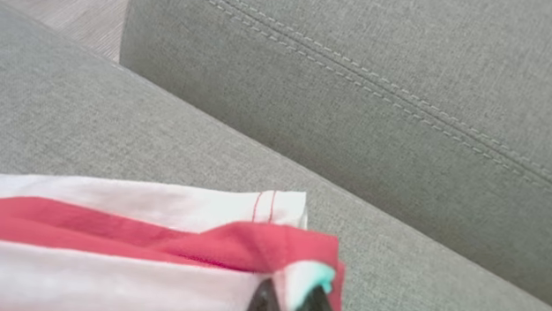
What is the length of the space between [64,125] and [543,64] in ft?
0.86

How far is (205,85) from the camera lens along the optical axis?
0.30m

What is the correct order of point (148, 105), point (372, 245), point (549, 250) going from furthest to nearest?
point (549, 250) > point (148, 105) > point (372, 245)

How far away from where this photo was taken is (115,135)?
18.6 cm

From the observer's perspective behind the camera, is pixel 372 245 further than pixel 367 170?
No

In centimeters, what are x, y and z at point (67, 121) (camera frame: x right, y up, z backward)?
(-8.4, 1.3, -18.4)

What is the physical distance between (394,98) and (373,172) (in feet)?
0.15

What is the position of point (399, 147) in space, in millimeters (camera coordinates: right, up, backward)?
(74, 4, -268)

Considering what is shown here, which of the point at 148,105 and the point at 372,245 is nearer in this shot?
the point at 372,245

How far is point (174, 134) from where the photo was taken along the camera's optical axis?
0.643 ft

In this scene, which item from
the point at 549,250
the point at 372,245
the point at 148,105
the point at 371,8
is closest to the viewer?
the point at 372,245

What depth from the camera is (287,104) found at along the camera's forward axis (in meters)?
0.29

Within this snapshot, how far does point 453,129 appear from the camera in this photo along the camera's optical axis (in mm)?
259

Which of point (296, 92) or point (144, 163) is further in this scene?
point (296, 92)

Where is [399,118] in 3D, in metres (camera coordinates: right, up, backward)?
(0.073, 0.021, -0.268)

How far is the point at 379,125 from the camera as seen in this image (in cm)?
27.1

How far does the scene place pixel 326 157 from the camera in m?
0.28

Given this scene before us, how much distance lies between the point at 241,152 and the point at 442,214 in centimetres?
13.9

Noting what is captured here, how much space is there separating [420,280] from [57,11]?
2.494 ft

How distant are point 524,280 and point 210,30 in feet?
0.81

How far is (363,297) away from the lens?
15.2cm

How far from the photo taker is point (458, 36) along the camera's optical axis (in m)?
0.28

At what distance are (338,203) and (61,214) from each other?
0.11 meters
